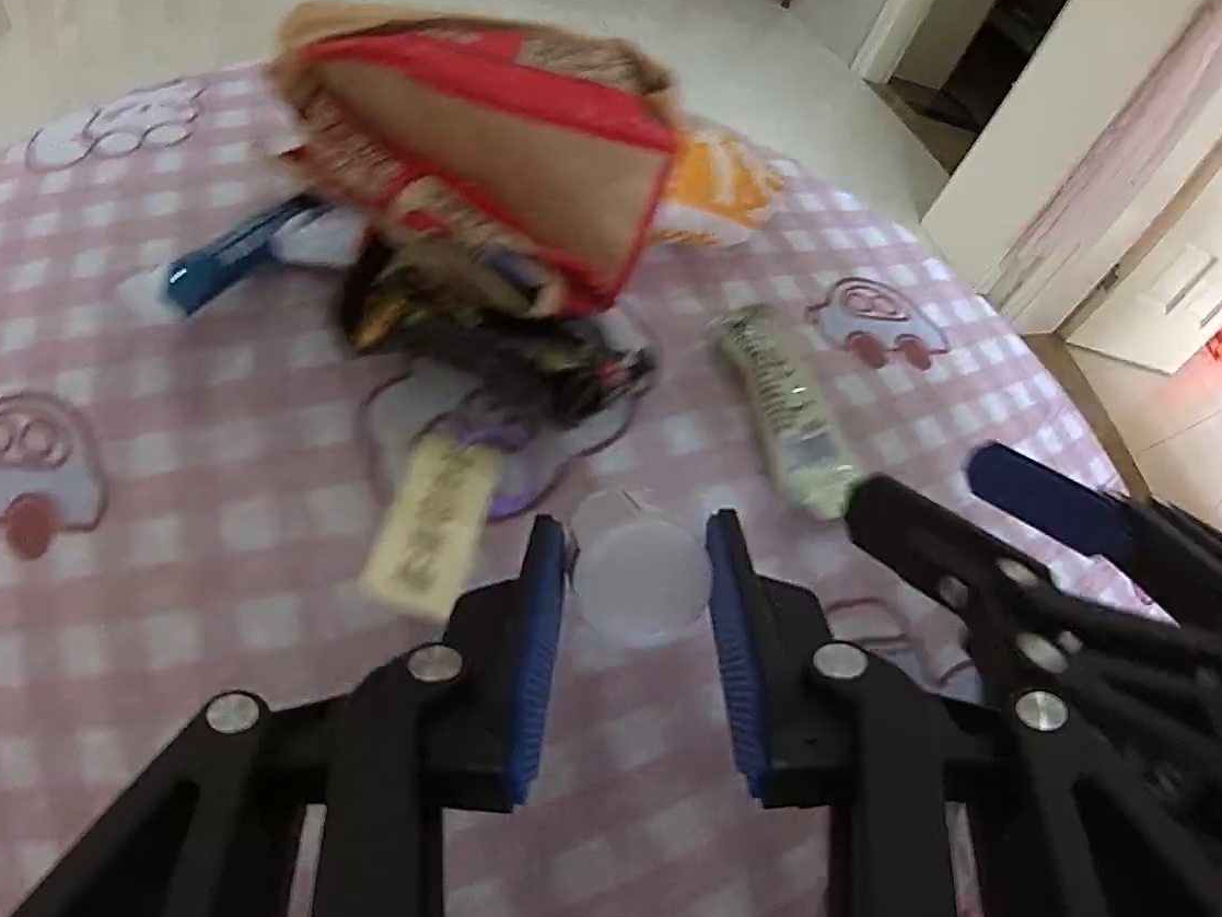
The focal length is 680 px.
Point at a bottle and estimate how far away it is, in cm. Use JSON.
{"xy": [638, 579], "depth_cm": 11.0}
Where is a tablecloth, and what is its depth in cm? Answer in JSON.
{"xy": [77, 617], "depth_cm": 10.4}
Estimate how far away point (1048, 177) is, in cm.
138.3
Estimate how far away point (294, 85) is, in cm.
13.7
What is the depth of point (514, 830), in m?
0.113
